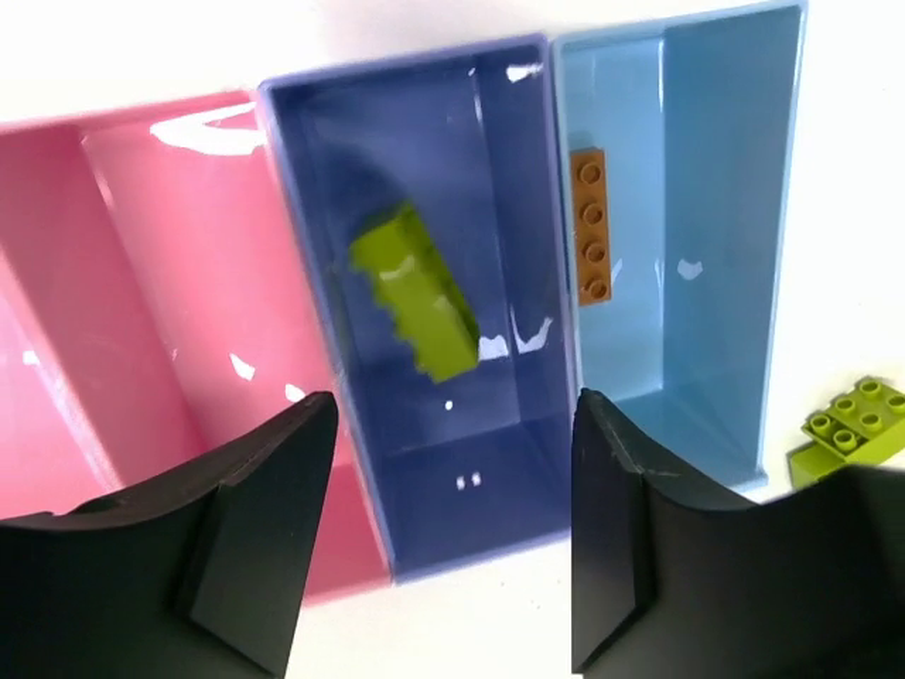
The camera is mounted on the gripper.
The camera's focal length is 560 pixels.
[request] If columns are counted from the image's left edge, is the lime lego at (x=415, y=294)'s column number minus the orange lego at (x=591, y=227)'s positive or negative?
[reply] negative
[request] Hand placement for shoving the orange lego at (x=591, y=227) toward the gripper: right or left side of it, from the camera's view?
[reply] right
